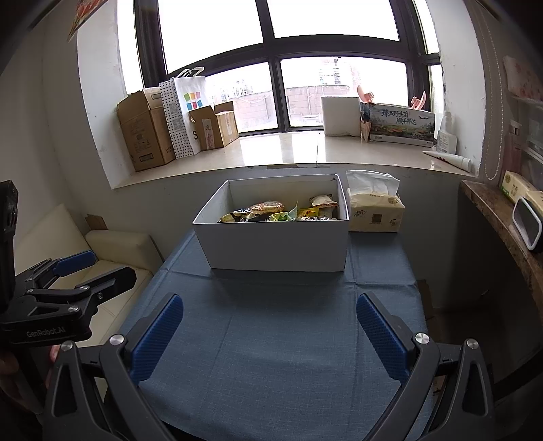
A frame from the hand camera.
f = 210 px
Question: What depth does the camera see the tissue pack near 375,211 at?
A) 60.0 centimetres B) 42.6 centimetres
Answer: B

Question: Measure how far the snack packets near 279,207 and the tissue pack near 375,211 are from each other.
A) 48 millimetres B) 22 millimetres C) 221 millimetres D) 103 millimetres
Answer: C

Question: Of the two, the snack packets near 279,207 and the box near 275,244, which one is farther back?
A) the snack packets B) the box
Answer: A

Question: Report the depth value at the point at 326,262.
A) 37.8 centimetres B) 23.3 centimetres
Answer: A

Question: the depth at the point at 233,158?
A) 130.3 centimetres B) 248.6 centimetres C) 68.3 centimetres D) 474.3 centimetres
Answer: C

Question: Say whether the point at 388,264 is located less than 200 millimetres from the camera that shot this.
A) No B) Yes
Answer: A

